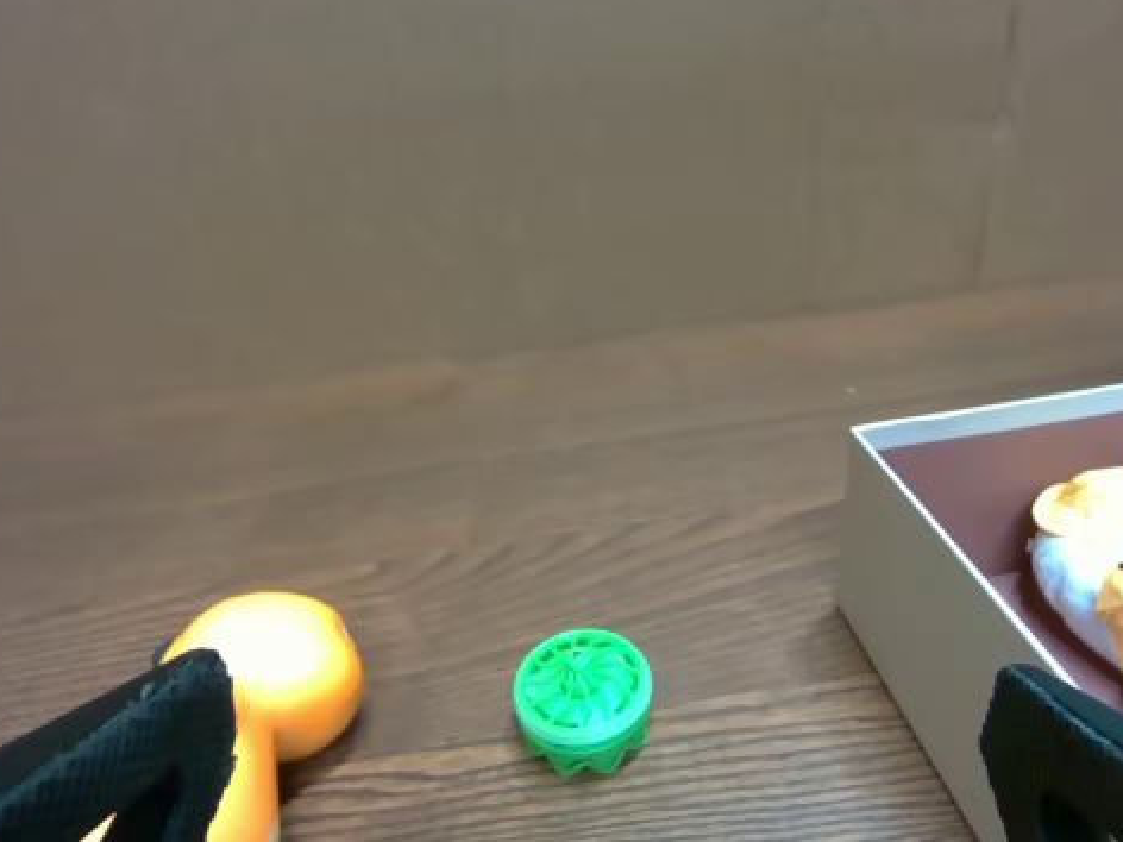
To grasp the round green plastic spoked toy, the gripper must open about 1.9in.
